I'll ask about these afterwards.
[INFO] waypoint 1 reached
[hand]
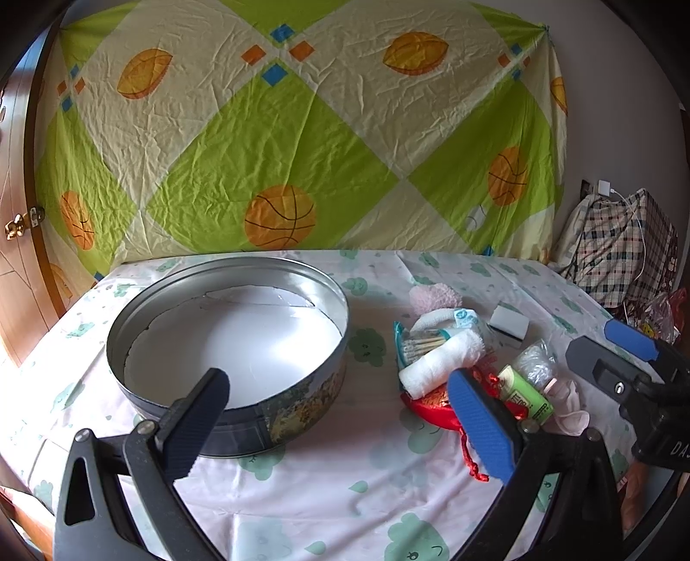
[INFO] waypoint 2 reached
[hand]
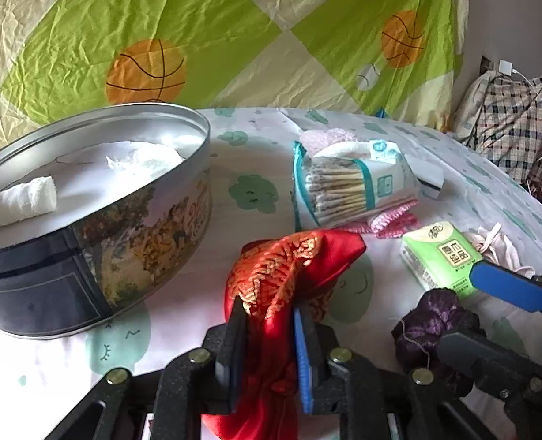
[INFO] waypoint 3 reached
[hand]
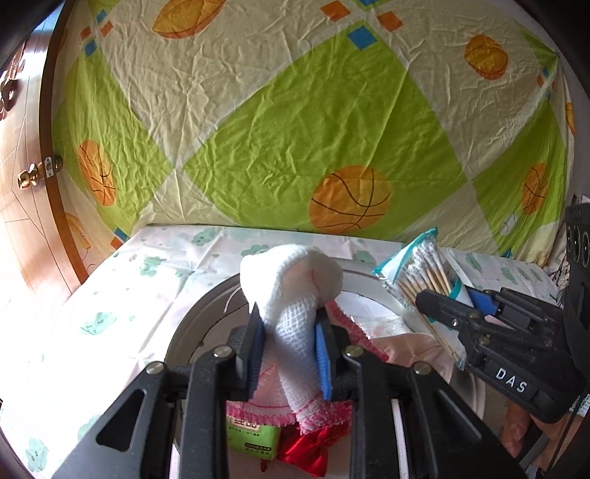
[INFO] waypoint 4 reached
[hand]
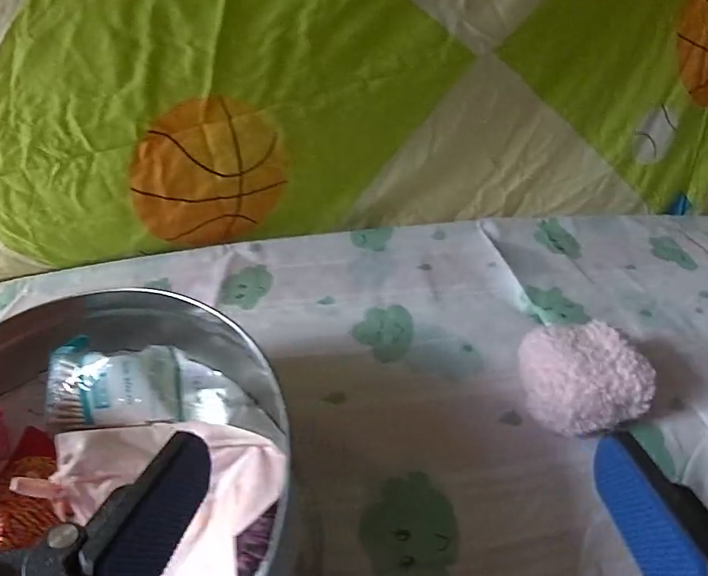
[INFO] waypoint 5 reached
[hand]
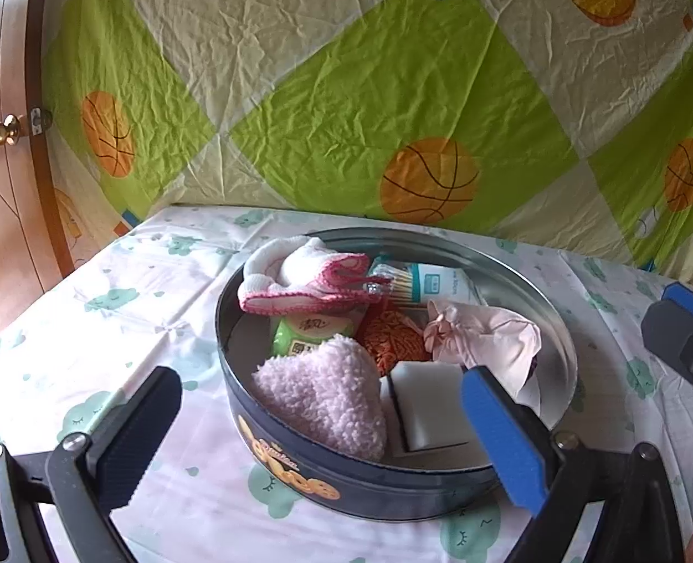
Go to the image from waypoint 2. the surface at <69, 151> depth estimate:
0.269 m.
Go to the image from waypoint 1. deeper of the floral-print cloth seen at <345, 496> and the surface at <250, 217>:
The surface at <250, 217>.
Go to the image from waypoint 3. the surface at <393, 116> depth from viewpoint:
0.283 m.
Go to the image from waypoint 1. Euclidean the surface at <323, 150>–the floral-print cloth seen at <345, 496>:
0.510 m.
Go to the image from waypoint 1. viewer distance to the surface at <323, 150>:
0.442 m.
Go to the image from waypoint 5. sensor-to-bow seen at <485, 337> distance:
0.234 m.
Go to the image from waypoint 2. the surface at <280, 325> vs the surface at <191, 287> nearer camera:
The surface at <280, 325>.
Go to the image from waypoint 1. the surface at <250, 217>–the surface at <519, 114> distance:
0.695 m.
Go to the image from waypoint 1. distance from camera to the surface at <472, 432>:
0.080 m.
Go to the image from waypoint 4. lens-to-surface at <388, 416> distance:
0.250 m.
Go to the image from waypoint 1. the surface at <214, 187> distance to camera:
0.447 m.
